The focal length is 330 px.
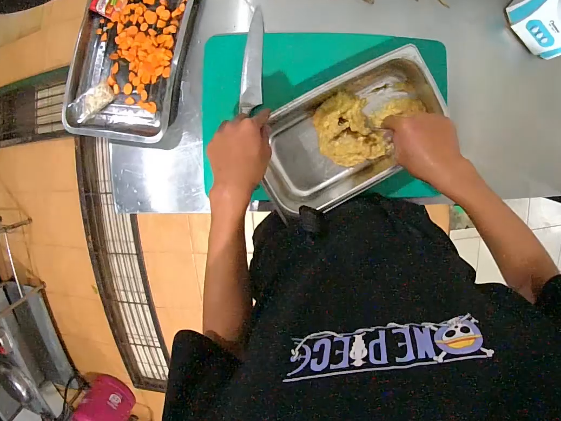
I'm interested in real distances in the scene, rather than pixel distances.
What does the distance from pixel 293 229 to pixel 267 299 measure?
0.402 ft

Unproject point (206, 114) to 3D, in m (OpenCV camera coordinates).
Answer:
(-0.136, -0.167, 0.565)

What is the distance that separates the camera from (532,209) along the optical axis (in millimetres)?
1306

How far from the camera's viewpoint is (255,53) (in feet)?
1.77

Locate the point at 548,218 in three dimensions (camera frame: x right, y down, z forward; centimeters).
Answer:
(135.7, 7.3, 129.8)

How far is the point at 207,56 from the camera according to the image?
539 mm

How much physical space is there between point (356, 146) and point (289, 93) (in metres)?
0.15

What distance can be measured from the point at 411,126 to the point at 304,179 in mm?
226

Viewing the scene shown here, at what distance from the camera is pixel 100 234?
1.50m

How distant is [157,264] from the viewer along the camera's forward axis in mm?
1468

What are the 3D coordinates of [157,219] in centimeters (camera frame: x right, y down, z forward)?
(-55.2, 4.7, 140.9)

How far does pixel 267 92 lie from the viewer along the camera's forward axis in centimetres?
55.4

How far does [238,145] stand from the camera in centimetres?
43.4

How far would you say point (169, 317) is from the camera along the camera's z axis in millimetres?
1484

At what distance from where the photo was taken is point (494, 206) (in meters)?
0.34

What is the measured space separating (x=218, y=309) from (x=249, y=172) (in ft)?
0.60
